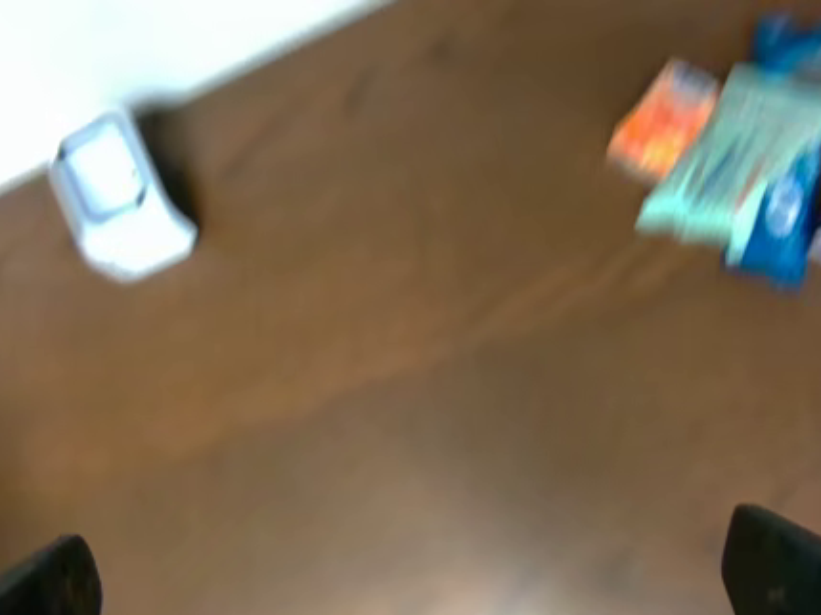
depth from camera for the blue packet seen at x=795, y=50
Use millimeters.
Around 450 mm.
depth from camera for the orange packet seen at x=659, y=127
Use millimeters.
Around 466 mm.
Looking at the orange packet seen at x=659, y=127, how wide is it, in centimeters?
Close to 4.8 cm.
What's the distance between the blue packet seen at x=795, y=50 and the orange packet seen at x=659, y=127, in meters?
Approximately 0.108 m.
